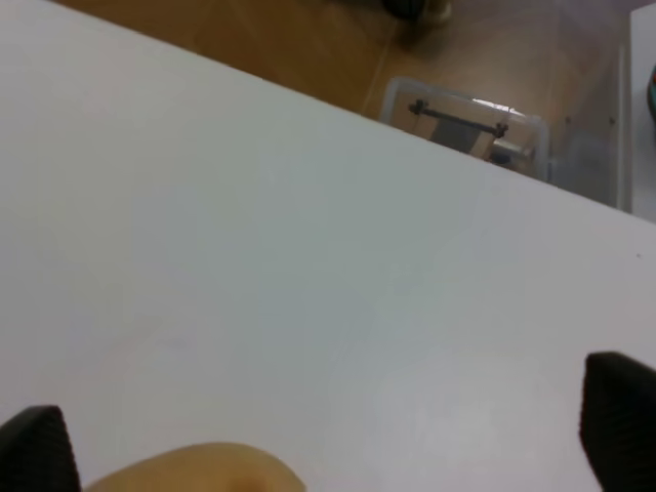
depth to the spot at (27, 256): 25.7 centimetres
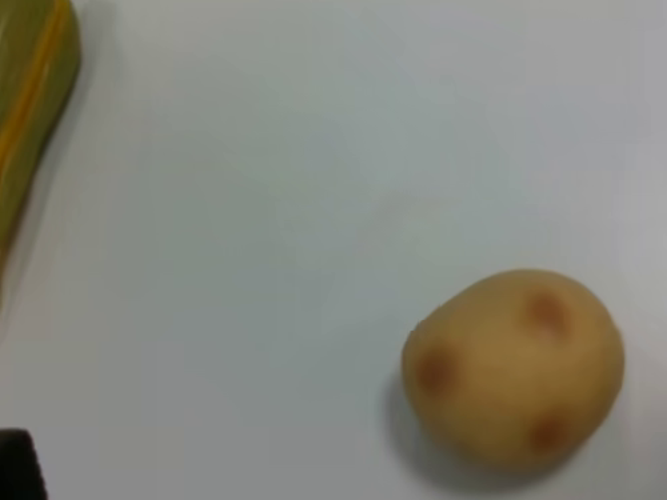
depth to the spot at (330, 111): 33.6 centimetres
